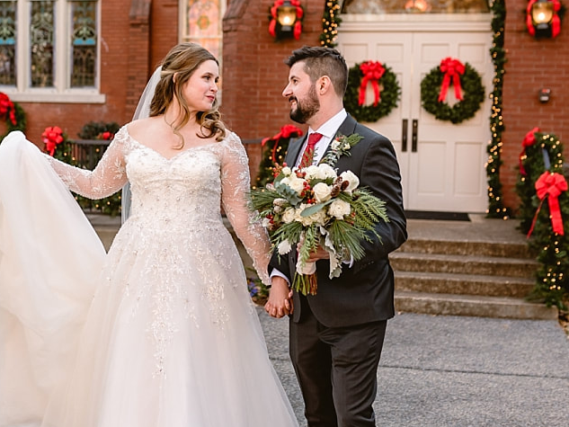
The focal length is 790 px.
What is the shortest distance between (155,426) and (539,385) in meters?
3.62

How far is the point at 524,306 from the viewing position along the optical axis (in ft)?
26.6

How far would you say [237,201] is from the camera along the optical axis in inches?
148

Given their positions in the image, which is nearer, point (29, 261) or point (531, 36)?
point (29, 261)

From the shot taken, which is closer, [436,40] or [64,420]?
[64,420]

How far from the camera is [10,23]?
14419 mm

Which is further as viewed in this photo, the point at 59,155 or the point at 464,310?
the point at 59,155

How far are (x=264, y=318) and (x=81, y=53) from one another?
8457 millimetres

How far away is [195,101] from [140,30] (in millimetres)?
10370

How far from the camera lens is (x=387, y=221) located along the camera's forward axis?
3.32 meters

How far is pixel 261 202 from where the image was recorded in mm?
3276

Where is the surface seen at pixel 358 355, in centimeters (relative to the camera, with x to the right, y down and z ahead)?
(31, 60, 341)

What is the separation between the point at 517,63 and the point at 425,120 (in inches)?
55.9

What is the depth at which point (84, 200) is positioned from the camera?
1080 cm

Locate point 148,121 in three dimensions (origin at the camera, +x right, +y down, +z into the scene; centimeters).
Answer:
(-67, -45, 386)

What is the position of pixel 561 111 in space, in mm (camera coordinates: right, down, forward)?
(3654, -1358, 10833)

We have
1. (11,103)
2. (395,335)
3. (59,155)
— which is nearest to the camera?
(395,335)

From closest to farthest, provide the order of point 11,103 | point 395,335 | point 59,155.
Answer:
point 395,335, point 59,155, point 11,103

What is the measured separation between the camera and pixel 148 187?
12.2ft

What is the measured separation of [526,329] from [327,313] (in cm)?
480

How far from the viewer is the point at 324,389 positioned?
368cm

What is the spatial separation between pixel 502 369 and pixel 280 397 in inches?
121

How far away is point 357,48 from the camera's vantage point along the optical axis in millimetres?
11354
